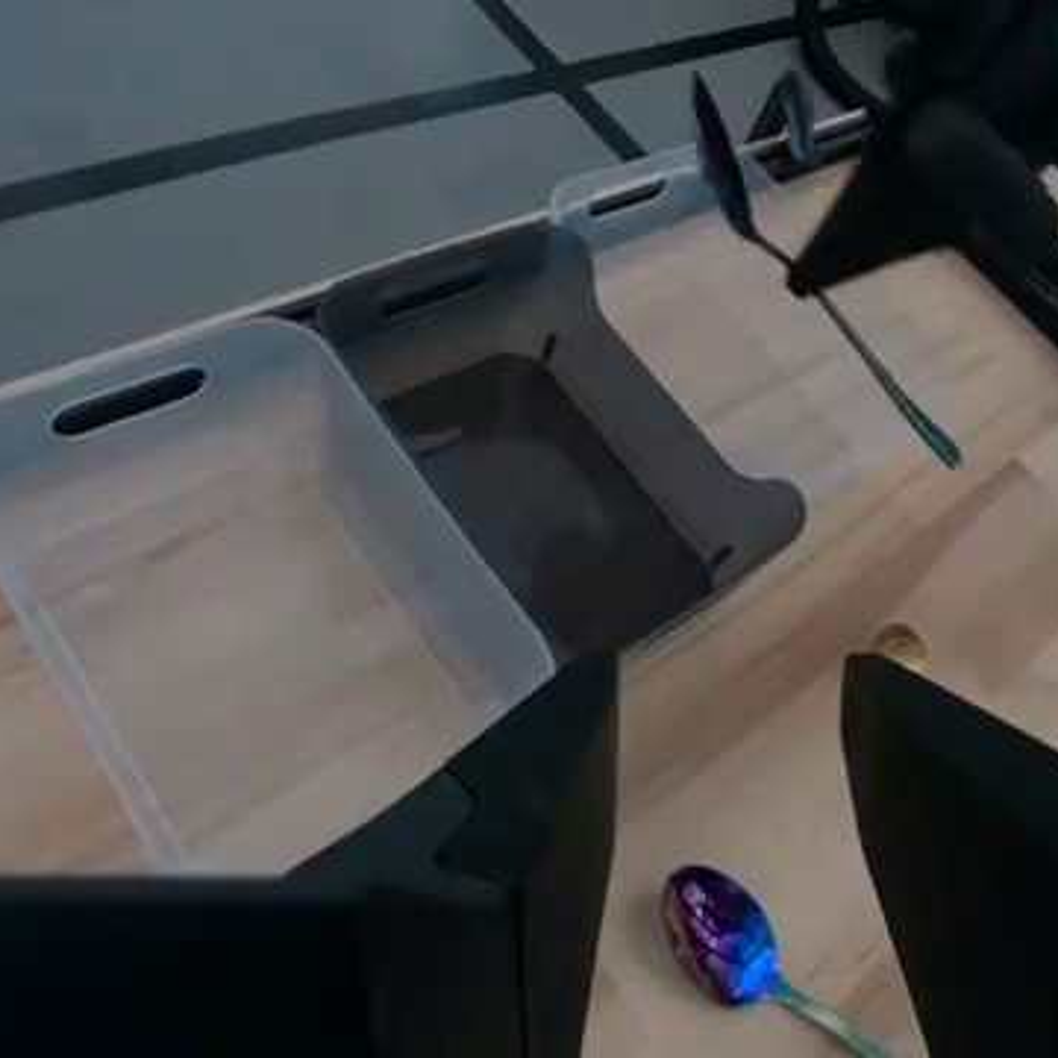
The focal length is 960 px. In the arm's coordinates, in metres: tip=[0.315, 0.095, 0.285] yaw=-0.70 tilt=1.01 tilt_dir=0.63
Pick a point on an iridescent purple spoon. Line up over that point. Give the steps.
Iridescent purple spoon: pixel (718, 927)
Where the gripper would land: (403, 1043)
Offset right in the picture ≈ 0.109 m
Offset up in the picture ≈ 0.041 m
Picture right, in the arm's axes = (cos(yaw), sin(yaw)) = (cos(-0.70), sin(-0.70)) = (0.765, -0.644)
Picture up, in the arm's axes = (-sin(yaw), cos(yaw)) = (0.644, 0.765)
Move = offset right × picture right + offset up × picture up = 0.109 × (0.765, -0.644) + 0.041 × (0.644, 0.765) = (0.110, -0.039) m
Target = tip + move = (0.315, 0.095) + (0.110, -0.039) = (0.425, 0.056) m
Length of the move = √(0.110² + (-0.039)²) = 0.117 m
Lined up before moving (within 0.02 m)? 0.117 ≥ 0.02, so no
